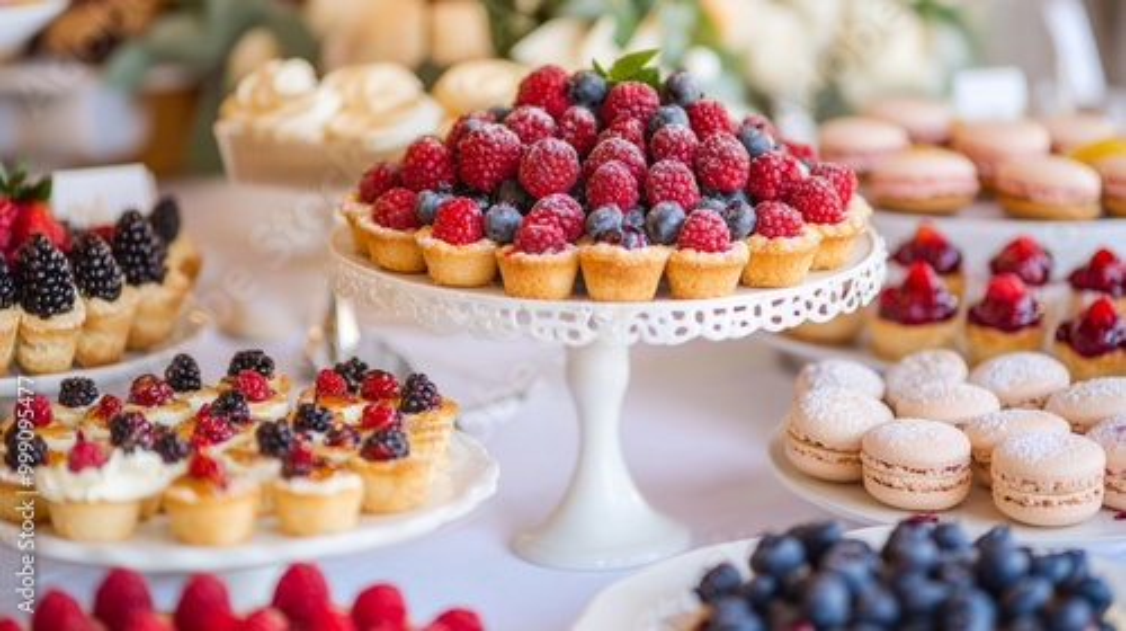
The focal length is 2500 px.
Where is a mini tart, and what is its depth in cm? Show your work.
Pixel: (212, 510)
Endpoints: (165, 508), (257, 512)
Apparent size = sqrt((257 - 165)^2 + (512 - 508)^2) = 92 px
Real size ≈ 3.6 cm
Distance from the camera = focal length * real size / apparent size = 2500 * 3.6 / 92 = 97.8 cm
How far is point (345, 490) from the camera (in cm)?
99.5
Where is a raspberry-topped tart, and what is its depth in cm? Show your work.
Pixel: (915, 314)
Endpoints: (879, 354), (942, 285)
Apparent size = sqrt((942 - 879)^2 + (354 - 285)^2) = 93 px
Real size ≈ 5.0 cm
Distance from the camera = focal length * real size / apparent size = 2500 * 5.0 / 93 = 134.4 cm
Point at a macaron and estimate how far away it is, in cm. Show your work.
Pixel: (924, 181)
Endpoints: (868, 183), (976, 179)
Apparent size = sqrt((976 - 868)^2 + (183 - 179)^2) = 108 px
Real size ≈ 6.3 cm
Distance from the camera = focal length * real size / apparent size = 2500 * 6.3 / 108 = 145.8 cm
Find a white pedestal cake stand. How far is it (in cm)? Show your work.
Pixel: (604, 375)
Endpoints: (338, 294), (874, 294)
Apparent size = 874 - 338 = 536 px
Real size ≈ 24.4 cm
Distance from the camera = focal length * real size / apparent size = 2500 * 24.4 / 536 = 113.8 cm
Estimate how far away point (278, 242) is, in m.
1.632
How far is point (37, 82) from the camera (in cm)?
186.4
